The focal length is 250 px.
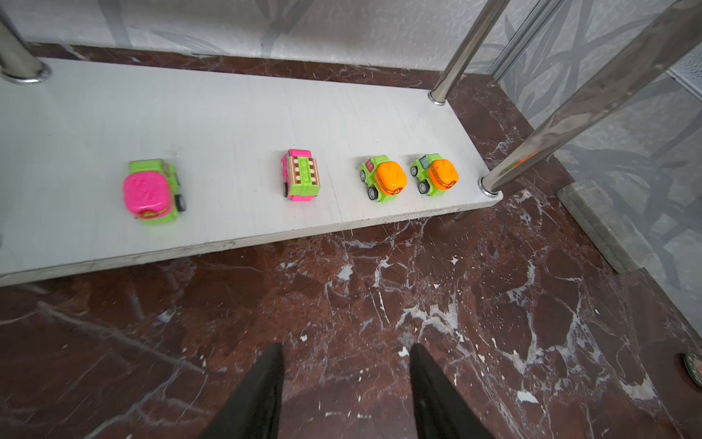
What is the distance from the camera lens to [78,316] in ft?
0.664

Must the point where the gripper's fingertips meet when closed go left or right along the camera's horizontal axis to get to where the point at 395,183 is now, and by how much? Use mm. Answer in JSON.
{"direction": "right", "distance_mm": 44}

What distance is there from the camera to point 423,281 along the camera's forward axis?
0.310m

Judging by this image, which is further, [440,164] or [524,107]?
[524,107]

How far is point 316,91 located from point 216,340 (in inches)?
11.04

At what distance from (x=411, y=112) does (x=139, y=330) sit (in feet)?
1.251

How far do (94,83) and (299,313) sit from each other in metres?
0.281

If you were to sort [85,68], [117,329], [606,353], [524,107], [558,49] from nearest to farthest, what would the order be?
[117,329] < [85,68] < [606,353] < [558,49] < [524,107]

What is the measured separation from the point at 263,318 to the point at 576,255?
0.501 m

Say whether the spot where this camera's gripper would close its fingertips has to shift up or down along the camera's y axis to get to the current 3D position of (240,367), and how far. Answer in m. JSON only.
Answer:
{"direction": "down", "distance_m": 0.072}

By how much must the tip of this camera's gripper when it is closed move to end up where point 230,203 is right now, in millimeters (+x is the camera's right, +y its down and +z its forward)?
(-103, -63, 120)

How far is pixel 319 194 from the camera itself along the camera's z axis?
9.62 inches

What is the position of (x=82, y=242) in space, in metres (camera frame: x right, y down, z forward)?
(-0.185, 0.016, 0.171)

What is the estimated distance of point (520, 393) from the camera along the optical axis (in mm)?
278

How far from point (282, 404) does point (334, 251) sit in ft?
0.472

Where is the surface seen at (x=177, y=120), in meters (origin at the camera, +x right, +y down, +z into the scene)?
(-0.166, -0.087, 0.237)

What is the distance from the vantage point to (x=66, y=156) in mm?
193

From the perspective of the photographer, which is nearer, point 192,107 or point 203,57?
point 192,107

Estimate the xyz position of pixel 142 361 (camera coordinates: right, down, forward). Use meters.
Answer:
(-0.169, 0.109, 0.201)

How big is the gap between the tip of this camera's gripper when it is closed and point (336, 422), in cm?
17.2

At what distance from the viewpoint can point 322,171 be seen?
25.9 cm

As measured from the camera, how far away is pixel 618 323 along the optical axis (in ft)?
1.218

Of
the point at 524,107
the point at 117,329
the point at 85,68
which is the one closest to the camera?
the point at 117,329

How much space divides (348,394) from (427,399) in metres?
0.190

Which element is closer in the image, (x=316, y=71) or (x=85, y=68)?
(x=85, y=68)

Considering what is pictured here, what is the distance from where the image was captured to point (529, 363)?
0.298 m

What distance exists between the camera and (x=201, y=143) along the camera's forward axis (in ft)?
0.765
